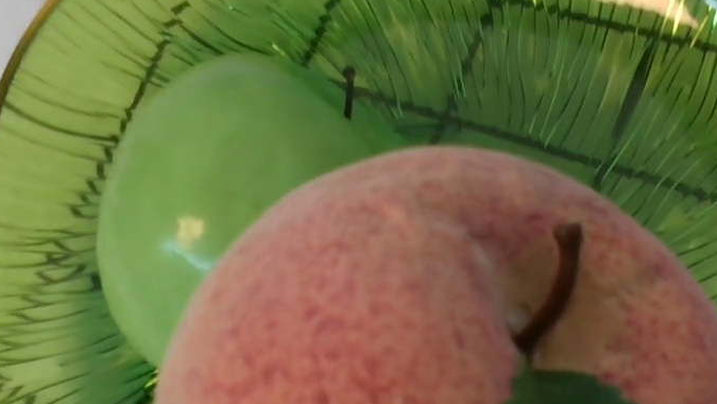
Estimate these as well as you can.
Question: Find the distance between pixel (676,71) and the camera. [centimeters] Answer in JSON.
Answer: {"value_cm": 27.3}

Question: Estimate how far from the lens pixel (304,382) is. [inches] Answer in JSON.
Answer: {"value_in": 3.6}

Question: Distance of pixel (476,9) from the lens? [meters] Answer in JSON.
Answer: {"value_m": 0.292}

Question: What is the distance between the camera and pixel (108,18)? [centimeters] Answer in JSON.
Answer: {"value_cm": 28.6}

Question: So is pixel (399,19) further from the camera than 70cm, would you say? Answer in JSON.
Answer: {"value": false}

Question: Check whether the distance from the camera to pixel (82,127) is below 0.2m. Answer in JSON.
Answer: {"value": false}

